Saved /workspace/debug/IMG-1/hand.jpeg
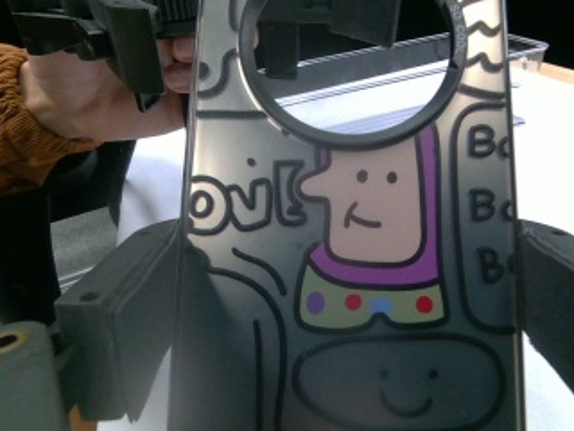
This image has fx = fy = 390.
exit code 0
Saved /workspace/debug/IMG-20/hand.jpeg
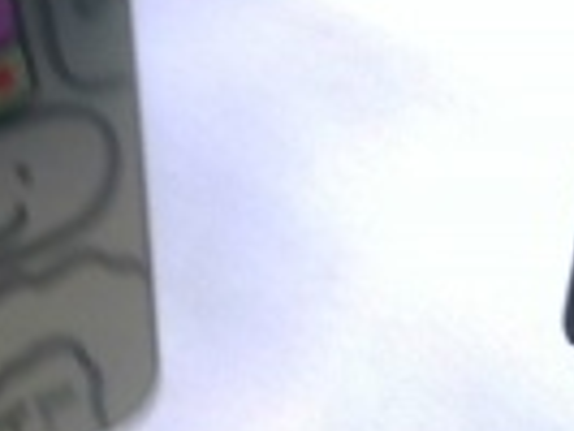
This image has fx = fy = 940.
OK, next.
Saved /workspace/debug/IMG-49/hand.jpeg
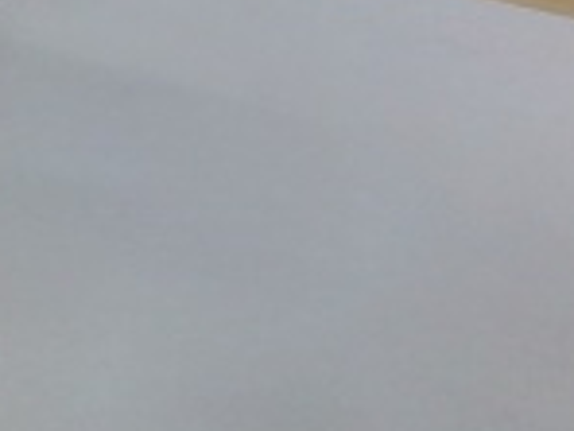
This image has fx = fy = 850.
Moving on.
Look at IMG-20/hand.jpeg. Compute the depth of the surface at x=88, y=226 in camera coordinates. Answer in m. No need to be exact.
0.14 metres

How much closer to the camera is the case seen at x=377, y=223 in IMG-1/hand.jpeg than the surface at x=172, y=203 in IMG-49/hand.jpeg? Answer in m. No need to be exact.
0.21 metres

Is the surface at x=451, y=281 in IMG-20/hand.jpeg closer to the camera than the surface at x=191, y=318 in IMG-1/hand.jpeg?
nope

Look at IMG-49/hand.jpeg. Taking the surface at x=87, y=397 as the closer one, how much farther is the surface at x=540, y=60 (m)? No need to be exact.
0.18 metres

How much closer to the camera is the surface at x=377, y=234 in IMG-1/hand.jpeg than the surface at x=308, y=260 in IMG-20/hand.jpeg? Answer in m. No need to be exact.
0.16 metres

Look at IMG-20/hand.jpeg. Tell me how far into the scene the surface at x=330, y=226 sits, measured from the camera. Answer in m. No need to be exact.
0.25 metres

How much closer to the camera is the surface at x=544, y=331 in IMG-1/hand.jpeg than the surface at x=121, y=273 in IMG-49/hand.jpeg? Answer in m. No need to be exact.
0.18 metres

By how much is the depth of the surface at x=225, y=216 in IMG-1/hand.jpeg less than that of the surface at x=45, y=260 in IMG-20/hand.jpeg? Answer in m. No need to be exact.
0.06 metres

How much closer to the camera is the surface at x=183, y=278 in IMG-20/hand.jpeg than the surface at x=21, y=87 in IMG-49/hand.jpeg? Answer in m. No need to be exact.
0.13 metres

